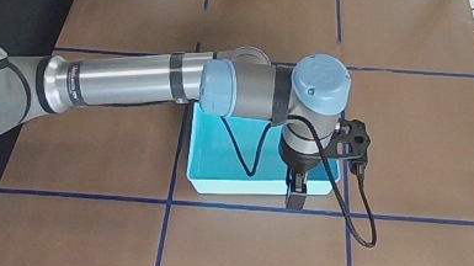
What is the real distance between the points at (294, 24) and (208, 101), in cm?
78.3
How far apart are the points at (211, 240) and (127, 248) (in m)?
0.18
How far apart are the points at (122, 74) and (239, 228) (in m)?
0.47
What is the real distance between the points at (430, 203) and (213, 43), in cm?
68.6
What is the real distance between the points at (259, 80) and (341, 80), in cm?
10.4
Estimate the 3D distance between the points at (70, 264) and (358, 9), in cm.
100.4
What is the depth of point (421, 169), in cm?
107.2
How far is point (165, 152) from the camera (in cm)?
109.3
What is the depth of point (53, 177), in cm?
106.1
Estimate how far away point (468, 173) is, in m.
1.06
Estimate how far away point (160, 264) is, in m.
0.95
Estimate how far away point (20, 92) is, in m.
0.67
